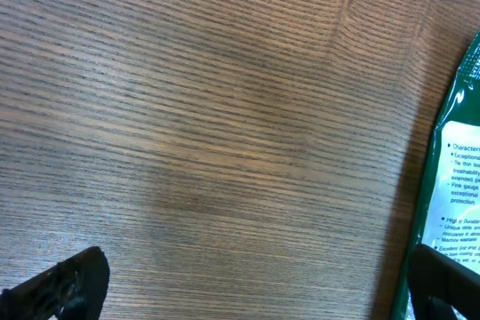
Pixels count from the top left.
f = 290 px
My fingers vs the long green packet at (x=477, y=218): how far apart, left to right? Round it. That's 0.11 m right.
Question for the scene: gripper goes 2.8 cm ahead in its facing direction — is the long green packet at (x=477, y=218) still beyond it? Yes
